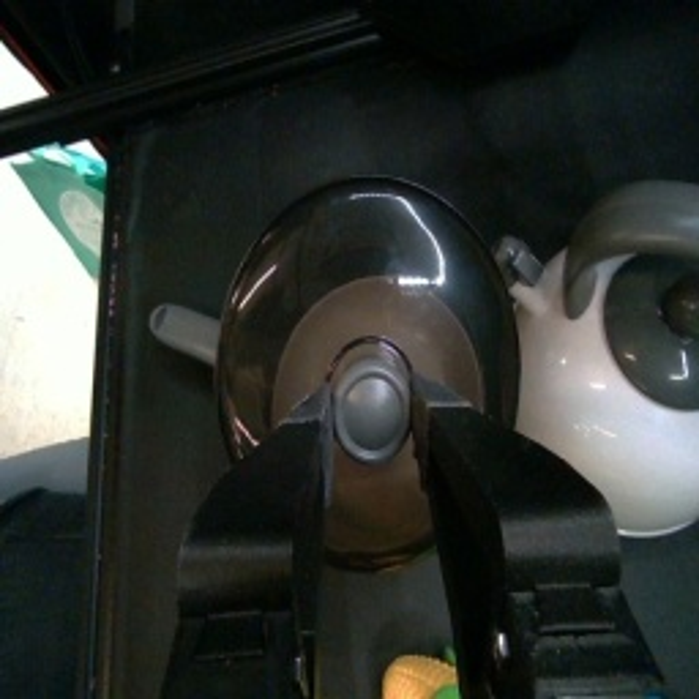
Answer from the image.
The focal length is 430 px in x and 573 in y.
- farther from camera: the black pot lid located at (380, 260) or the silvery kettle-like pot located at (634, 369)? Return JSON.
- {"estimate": "silvery kettle-like pot"}
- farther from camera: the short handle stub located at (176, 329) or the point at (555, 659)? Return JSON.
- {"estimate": "short handle stub located at (176, 329)"}
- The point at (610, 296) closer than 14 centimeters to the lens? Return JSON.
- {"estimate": false}
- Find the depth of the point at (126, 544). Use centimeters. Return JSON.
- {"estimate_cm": 26.8}
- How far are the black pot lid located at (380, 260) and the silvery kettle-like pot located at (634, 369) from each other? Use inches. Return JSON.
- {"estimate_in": 4.8}
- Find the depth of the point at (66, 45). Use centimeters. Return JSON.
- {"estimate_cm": 38.6}
